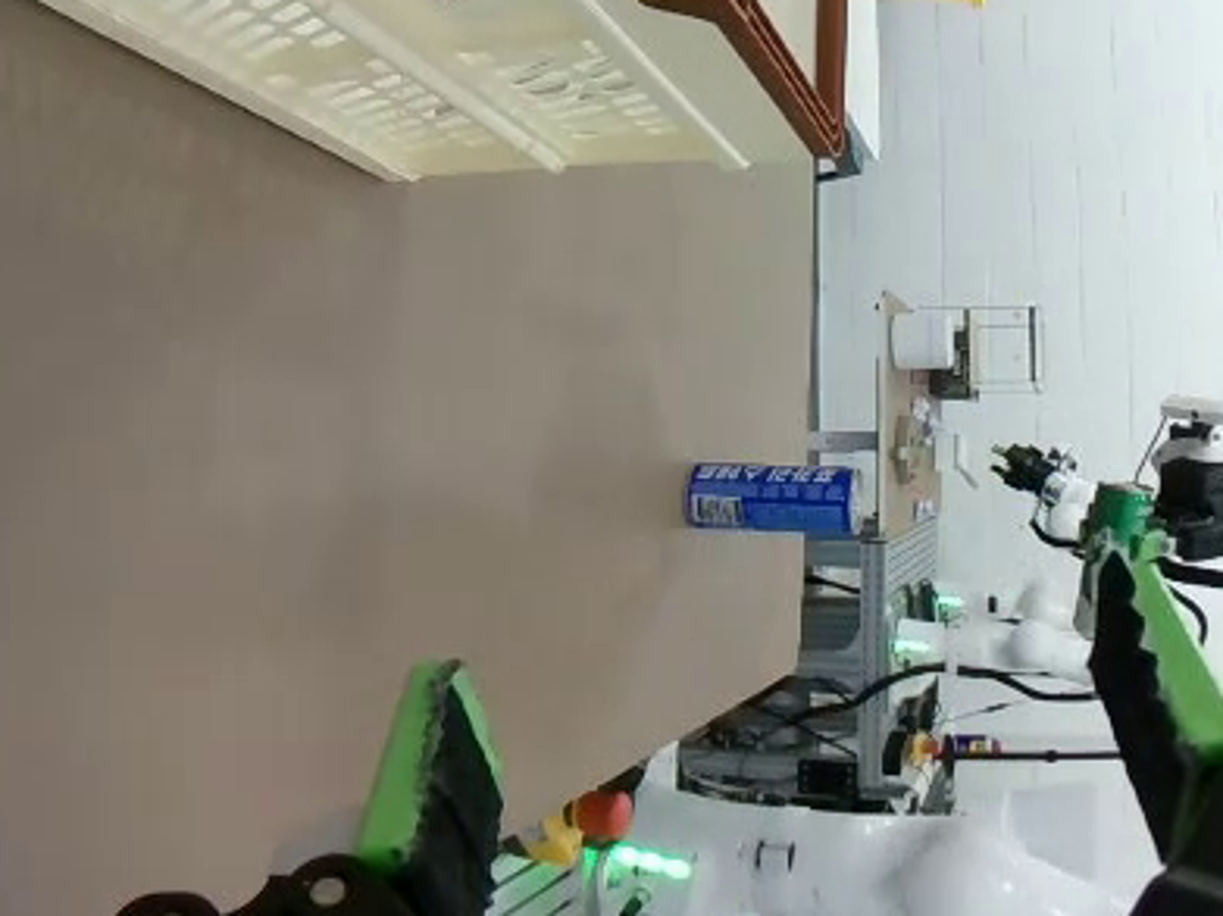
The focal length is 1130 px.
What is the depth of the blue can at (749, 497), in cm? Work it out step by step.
Real size ≈ 12.8 cm
Edges: (686, 495), (855, 502)
Size in pixels = √((855 − 686)² + (502 − 495)²) = 169 px
Depth = focal length × real size ÷ size in pixels = 1130 × 12.8 ÷ 169 = 85.6 cm
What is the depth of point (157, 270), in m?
0.357
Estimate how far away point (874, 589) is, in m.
2.527
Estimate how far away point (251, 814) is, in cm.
38.5
